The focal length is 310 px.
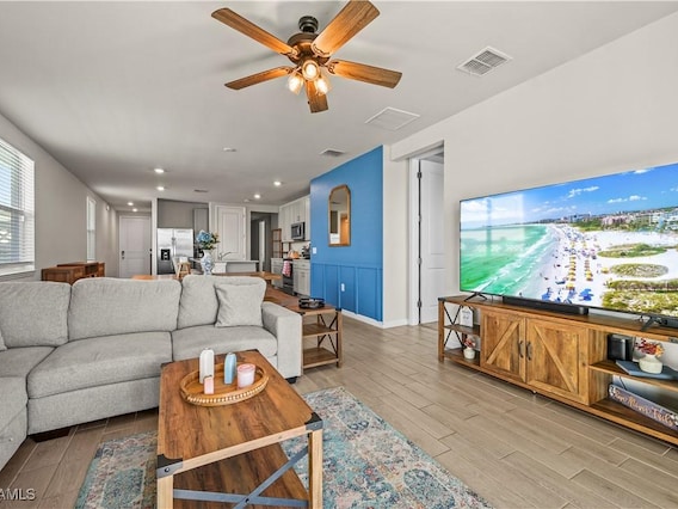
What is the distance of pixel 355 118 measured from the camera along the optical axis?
139 inches

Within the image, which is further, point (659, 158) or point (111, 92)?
point (111, 92)

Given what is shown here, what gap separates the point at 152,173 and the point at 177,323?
435 cm

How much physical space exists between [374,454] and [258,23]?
107 inches

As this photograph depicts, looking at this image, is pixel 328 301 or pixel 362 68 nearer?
pixel 362 68

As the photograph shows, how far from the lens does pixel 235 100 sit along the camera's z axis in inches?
120

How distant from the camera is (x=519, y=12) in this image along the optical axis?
1.94 metres

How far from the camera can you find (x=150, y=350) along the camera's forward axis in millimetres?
2138

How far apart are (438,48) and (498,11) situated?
0.43 m

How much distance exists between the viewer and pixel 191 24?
6.54ft

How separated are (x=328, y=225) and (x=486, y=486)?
15.8 feet

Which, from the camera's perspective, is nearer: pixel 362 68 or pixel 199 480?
pixel 199 480

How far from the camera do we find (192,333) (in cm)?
248

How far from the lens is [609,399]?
7.12 feet

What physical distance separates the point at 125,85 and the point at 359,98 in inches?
82.1

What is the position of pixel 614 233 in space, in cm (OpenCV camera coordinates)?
(180, -14, 207)

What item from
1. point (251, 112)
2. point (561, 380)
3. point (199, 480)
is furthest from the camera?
point (251, 112)

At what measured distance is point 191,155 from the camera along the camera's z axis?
15.7 feet

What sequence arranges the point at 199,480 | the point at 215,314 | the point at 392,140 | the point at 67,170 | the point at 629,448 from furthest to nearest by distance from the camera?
the point at 67,170 > the point at 392,140 > the point at 215,314 > the point at 629,448 > the point at 199,480

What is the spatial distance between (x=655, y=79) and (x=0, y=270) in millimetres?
5878

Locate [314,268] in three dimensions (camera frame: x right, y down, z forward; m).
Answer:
(-0.53, 0.29, 6.65)

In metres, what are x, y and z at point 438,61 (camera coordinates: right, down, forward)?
(0.77, -1.50, 2.45)

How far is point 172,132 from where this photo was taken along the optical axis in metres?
3.81
